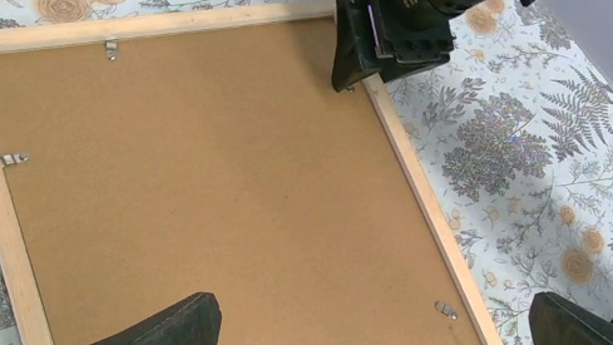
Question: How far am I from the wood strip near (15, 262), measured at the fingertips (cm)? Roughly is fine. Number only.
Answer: 34

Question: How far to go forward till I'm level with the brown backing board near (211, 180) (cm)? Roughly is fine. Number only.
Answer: 23

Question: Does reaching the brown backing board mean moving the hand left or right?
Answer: left

